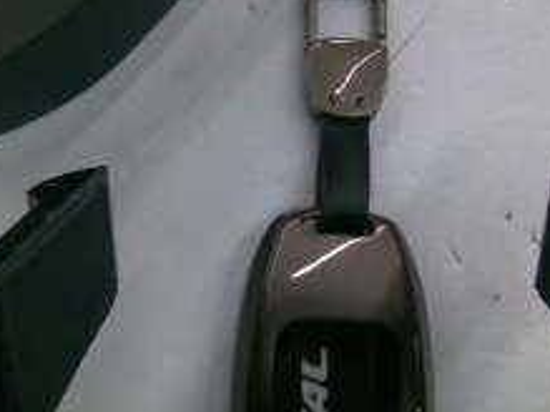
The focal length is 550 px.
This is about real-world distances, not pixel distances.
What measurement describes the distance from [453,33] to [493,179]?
0.041m

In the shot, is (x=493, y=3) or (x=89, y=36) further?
(x=493, y=3)

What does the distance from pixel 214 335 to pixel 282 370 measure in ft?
0.073

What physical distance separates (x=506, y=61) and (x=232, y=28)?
74mm

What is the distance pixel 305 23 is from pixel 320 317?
0.077 m

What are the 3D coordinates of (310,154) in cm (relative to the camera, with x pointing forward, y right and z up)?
(13.8, 0.9, 1.3)

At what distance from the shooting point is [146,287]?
0.132 m

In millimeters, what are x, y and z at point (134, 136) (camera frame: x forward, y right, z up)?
(138, -36, 18)

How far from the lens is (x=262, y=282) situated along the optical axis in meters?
0.116

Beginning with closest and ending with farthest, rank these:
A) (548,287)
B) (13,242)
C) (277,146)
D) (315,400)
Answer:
(13,242), (548,287), (315,400), (277,146)

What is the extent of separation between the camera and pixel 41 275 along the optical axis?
0.247 ft

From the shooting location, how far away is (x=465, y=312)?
0.436ft

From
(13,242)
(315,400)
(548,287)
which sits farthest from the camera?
(315,400)

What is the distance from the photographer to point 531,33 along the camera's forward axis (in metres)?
0.145

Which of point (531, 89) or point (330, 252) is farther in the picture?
point (531, 89)

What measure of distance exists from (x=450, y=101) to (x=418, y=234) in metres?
0.037

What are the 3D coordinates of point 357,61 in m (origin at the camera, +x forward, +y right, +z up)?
(0.134, 0.021, 0.036)

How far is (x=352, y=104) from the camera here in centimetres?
13.1

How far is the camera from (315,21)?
138mm

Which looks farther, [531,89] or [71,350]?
[531,89]

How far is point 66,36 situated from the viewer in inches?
4.61

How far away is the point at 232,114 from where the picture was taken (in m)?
0.140

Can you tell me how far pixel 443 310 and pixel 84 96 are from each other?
10.5 centimetres
